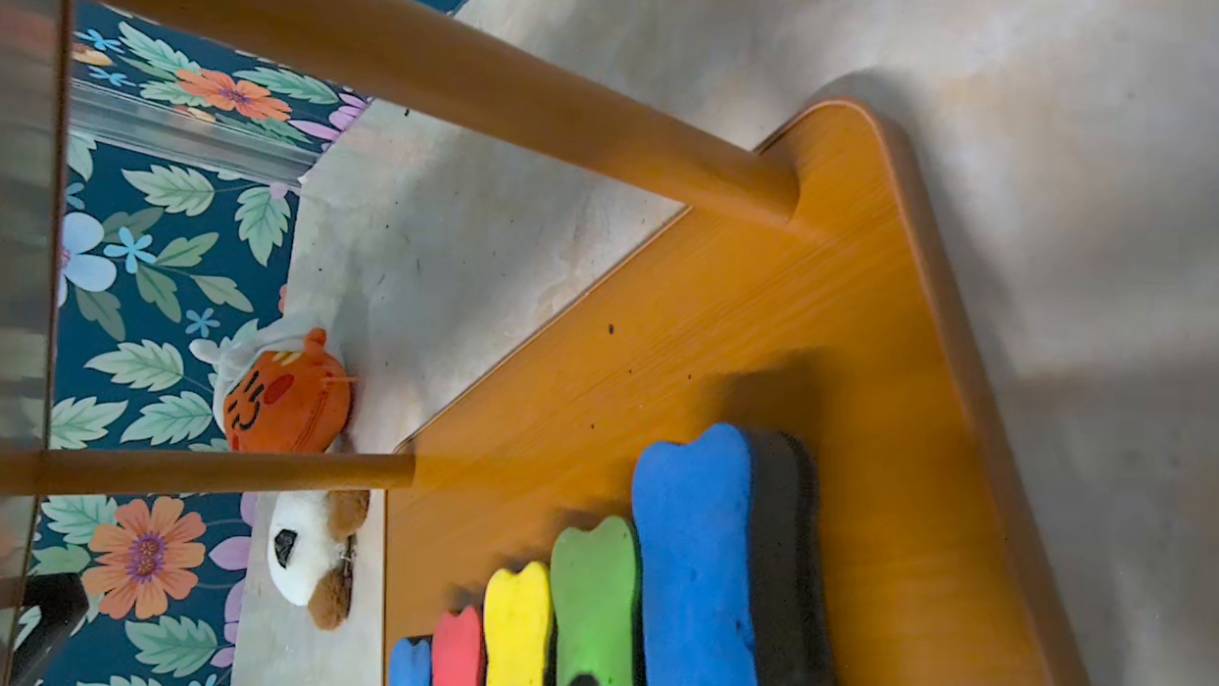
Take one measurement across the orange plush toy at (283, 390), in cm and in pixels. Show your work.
Real span ≈ 9.0 cm
Opposite edges: (213, 408), (346, 374)
Span in the image = √((346 - 213)² + (408 - 374)²) = 137 px
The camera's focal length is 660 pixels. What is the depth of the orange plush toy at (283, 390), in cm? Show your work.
Distance = focal length × real span / span in the image = 660 × 9.0 / 137 = 43.4 cm
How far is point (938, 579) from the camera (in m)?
0.118
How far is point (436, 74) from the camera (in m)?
0.103
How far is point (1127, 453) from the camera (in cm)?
10.7
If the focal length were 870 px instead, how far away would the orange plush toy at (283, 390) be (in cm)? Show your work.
Distance = focal length × real span / span in the image = 870 × 9.0 / 137 = 57.2 cm
